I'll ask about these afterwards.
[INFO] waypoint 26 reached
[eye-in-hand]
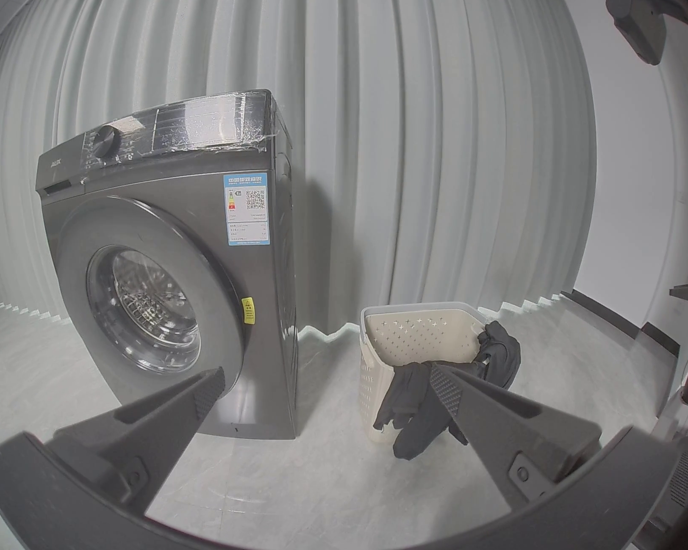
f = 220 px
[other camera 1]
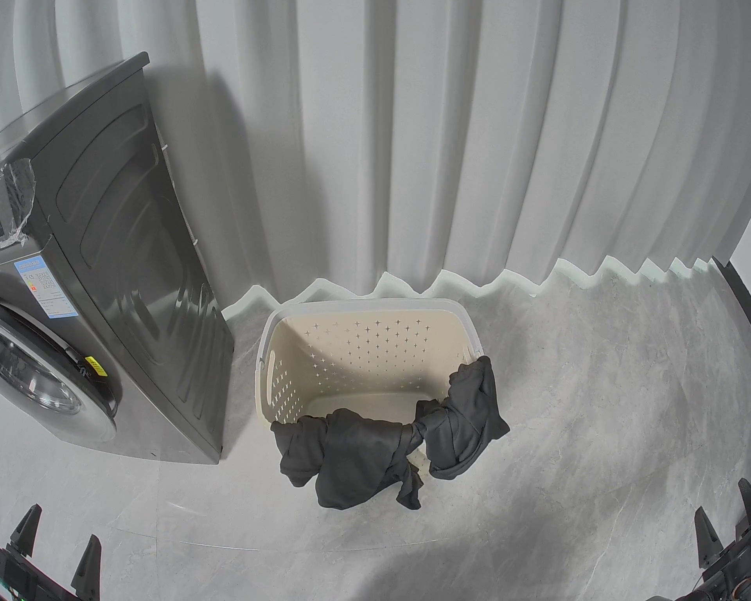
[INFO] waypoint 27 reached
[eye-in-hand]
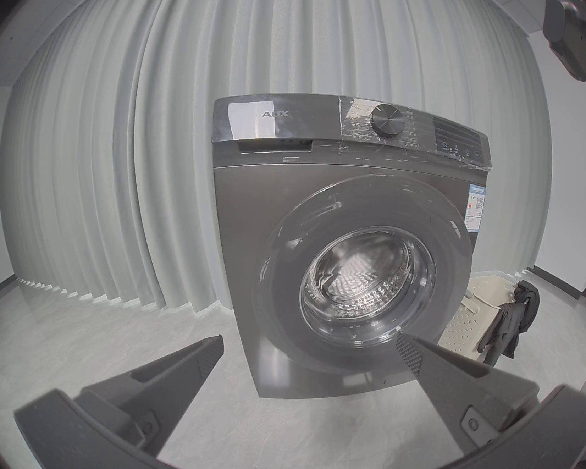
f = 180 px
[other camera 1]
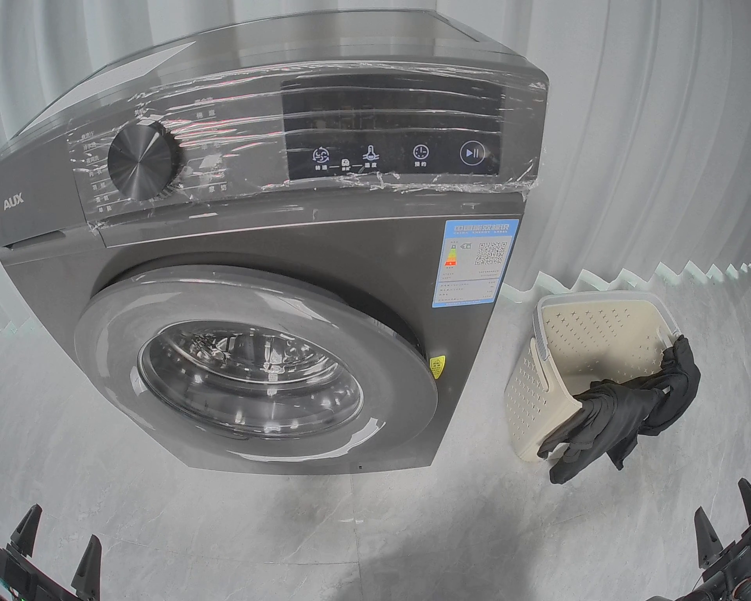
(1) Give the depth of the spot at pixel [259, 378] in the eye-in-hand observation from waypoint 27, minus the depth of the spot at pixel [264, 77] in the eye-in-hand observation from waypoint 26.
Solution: -0.15 meters
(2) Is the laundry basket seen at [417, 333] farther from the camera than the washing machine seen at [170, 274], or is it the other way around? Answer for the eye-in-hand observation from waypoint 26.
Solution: The laundry basket
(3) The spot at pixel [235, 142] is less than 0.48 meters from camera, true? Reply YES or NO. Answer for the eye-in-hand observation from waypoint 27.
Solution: YES
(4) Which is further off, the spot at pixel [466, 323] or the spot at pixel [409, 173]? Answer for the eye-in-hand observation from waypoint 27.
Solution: The spot at pixel [466, 323]
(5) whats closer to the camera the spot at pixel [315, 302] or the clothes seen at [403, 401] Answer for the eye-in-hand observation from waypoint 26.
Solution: The clothes seen at [403, 401]
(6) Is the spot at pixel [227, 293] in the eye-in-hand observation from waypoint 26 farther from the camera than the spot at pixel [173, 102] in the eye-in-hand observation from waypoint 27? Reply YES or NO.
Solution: NO
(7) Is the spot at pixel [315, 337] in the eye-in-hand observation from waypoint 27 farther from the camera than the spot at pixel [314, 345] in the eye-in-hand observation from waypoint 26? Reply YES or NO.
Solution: NO
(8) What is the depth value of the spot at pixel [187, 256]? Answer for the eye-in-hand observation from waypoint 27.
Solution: Around 0.88 meters
